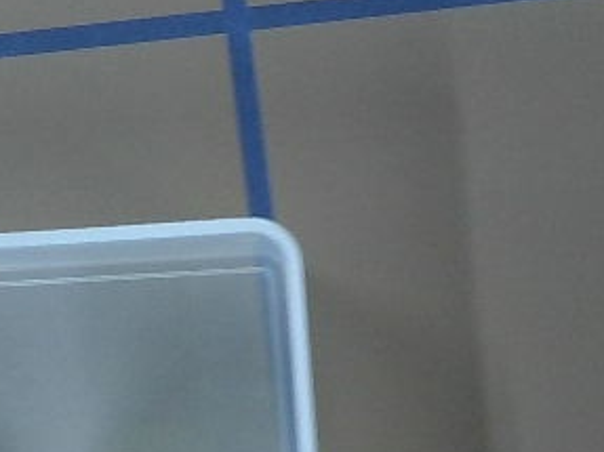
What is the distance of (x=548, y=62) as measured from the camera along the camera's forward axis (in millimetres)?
394

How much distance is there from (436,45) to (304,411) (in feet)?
0.563

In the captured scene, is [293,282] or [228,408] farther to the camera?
[228,408]

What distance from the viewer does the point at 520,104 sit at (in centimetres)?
39.4

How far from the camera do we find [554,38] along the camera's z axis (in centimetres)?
39.4

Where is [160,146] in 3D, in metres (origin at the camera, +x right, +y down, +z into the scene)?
(-0.057, -0.033, 0.400)

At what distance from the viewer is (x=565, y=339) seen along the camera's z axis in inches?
15.39

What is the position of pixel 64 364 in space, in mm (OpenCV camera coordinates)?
(-95, 55, 397)

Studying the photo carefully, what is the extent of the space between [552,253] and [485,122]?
0.059 meters

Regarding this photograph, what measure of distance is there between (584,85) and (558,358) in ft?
0.365

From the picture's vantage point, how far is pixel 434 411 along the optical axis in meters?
0.392

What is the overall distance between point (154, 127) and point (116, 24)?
46 millimetres

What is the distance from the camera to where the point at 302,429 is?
0.979 feet

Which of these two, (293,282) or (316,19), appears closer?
(293,282)

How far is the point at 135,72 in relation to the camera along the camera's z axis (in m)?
0.401

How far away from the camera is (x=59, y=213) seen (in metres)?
0.400

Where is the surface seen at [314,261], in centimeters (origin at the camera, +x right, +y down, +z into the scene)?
(0.5, 1.4, 39.6)

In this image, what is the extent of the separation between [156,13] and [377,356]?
0.166 meters

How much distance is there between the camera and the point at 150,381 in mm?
396

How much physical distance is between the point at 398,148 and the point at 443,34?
50 mm

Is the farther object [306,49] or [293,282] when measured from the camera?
[306,49]
